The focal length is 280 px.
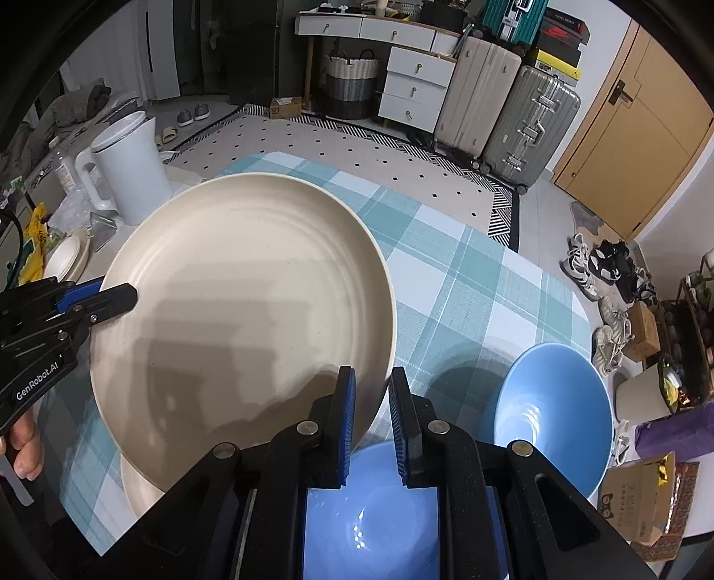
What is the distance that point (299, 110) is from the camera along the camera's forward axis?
1584mm

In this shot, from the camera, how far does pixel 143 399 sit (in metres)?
0.12

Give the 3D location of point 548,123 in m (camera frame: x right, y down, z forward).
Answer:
(1.000, -1.039, 1.027)

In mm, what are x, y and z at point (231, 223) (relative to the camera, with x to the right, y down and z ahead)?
(-92, -57, 160)

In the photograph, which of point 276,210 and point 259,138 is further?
point 259,138

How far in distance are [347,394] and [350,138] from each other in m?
1.78

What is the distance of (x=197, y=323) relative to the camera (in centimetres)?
15.0

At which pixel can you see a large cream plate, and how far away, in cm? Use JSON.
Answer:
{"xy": [241, 312], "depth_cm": 15.6}

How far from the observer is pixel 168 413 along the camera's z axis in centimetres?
12.2

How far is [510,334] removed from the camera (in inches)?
13.55

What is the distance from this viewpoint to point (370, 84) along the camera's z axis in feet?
4.62

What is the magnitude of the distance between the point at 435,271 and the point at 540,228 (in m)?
1.37

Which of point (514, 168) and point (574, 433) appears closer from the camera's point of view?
point (574, 433)

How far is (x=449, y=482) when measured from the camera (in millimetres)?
52

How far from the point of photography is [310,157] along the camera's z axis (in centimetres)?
133.0

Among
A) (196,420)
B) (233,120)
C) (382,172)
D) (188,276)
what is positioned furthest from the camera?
(233,120)

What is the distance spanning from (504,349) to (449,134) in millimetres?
1620

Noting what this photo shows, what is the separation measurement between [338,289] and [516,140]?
168.9 centimetres
